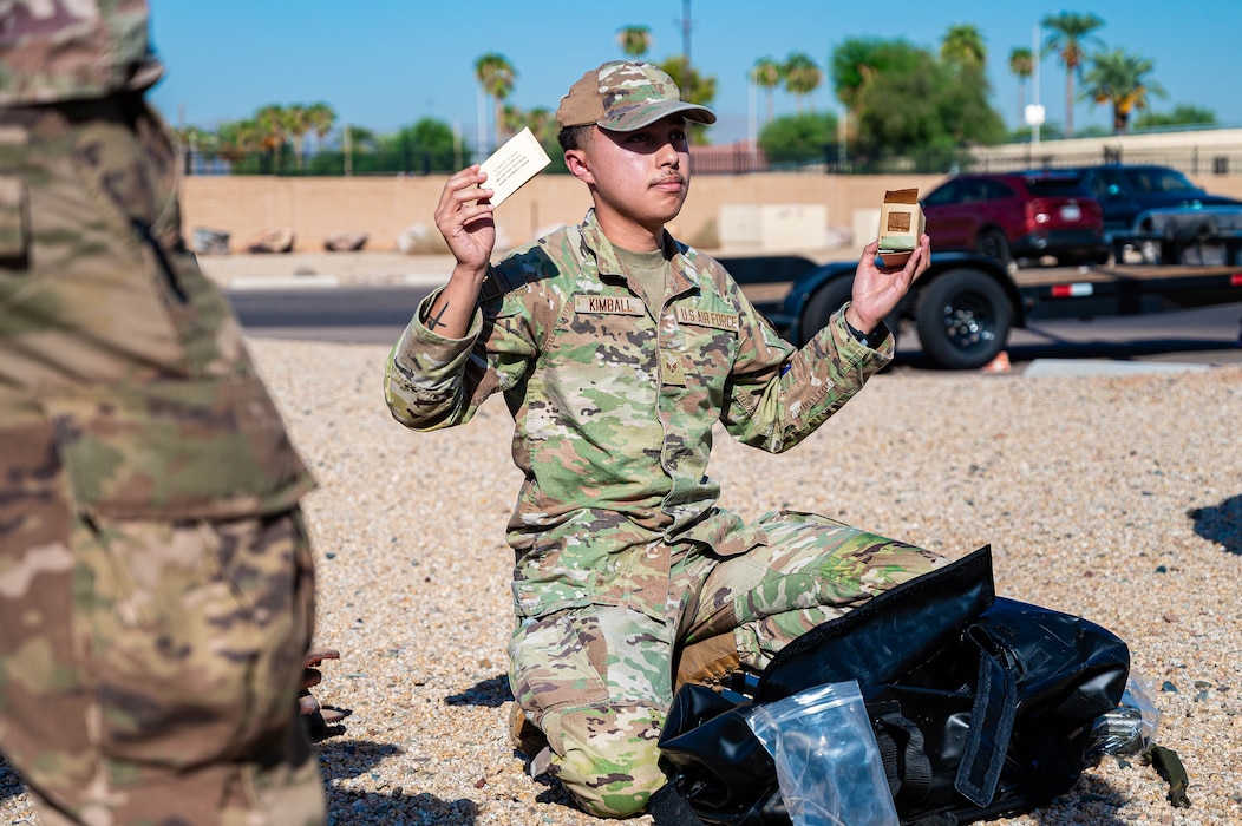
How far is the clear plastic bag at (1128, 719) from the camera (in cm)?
343.8
